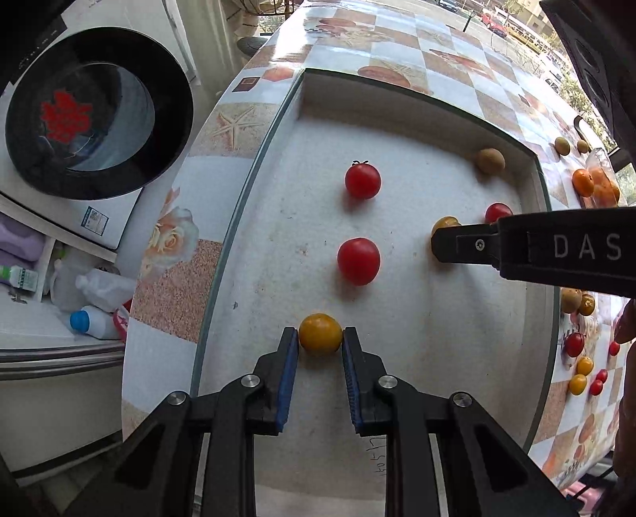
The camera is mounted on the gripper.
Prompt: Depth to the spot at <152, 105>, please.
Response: The camera depth at the spot at <152, 105> is 30.3cm.

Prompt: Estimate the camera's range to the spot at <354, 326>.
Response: The depth of the spot at <354, 326> is 13.0cm.

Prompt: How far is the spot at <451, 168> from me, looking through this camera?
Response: The camera is separated from the spot at <451, 168> by 15.7cm.

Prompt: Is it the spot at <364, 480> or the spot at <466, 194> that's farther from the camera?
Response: When the spot at <364, 480> and the spot at <466, 194> are compared by camera distance, the farther is the spot at <466, 194>.

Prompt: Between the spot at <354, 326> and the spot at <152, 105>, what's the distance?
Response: The actual distance between the spot at <354, 326> and the spot at <152, 105> is close to 51.4cm.

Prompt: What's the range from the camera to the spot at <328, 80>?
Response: The range from the camera to the spot at <328, 80> is 14.0cm.

